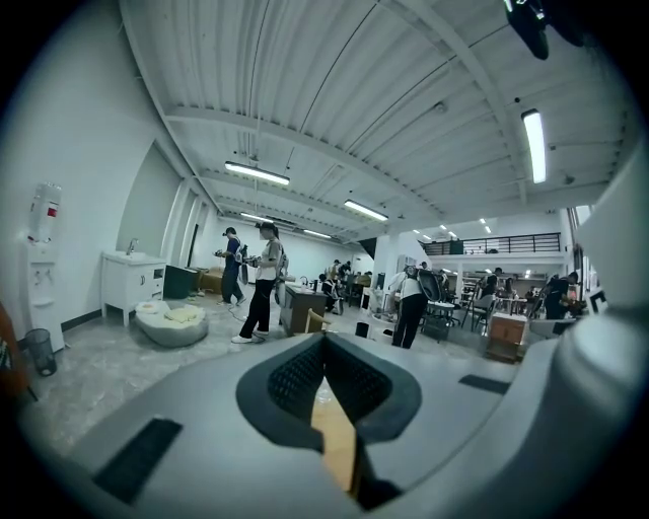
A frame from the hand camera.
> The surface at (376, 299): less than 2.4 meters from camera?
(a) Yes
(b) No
b
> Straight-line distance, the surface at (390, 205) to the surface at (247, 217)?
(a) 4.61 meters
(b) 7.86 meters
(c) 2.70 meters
a
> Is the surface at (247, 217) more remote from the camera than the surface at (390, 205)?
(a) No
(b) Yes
b
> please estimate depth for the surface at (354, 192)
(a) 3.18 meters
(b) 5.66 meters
a
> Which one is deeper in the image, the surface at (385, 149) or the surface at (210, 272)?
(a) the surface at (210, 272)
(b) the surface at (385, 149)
a
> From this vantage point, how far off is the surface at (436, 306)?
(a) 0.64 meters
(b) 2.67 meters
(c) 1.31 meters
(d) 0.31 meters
b
